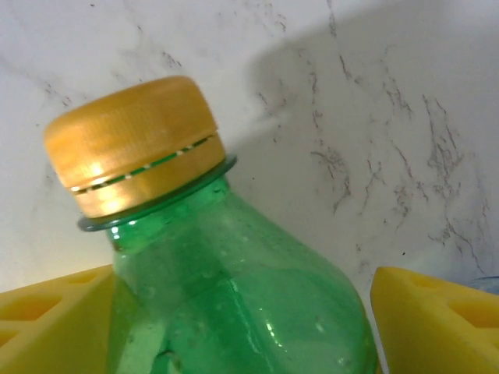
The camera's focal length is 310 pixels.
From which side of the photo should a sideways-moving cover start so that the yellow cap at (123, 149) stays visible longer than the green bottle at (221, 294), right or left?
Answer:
Right.
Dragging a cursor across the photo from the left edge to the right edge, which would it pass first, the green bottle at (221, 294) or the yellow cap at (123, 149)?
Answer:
The yellow cap.
